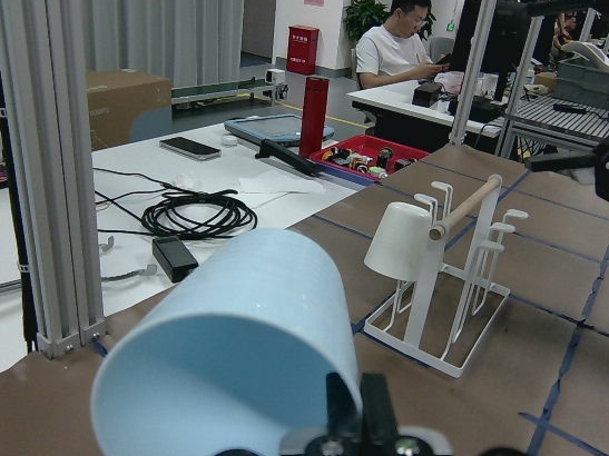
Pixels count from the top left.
The distance from the camera to point (462, 181) is one hundred twenty centimetres.
From the viewpoint of this photo, point (529, 271) is eighty-five centimetres away.
Taking depth into account, point (572, 189) and point (462, 181) are twenty-nine centimetres apart.
Of the two, point (541, 109) and point (42, 397), the one nearest the camera is point (42, 397).
The camera sees point (155, 444) at a depth of sixteen centimetres.
Relative to the camera, point (495, 433) sits at a depth of fifty-three centimetres.
The segment joining point (155, 444) and point (541, 109) has a length of two hundred twenty-two centimetres.
The distance of point (495, 433) from point (529, 271) is about thirty-nine centimetres.
